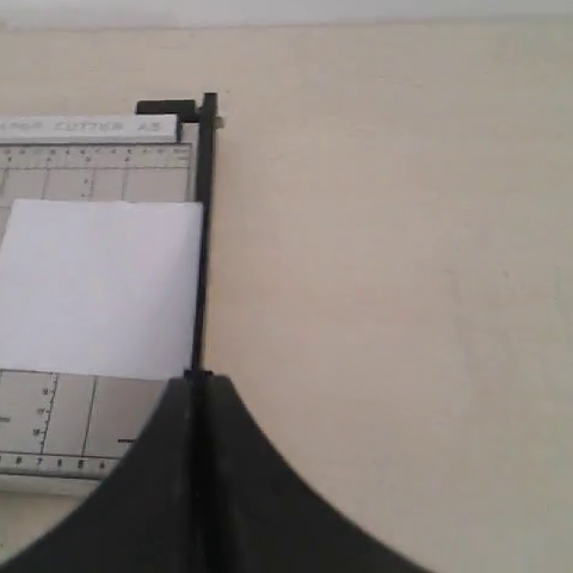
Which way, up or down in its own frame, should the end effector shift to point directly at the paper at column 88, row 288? down
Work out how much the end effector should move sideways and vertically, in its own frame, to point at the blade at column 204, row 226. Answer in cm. right 0.6 cm, down 2.7 cm
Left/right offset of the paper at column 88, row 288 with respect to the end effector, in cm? left 5.9 cm
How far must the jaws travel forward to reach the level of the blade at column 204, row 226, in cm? ~22.3 cm
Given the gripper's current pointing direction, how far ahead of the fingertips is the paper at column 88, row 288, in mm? ~200 mm
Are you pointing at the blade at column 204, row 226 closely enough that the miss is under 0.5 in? no
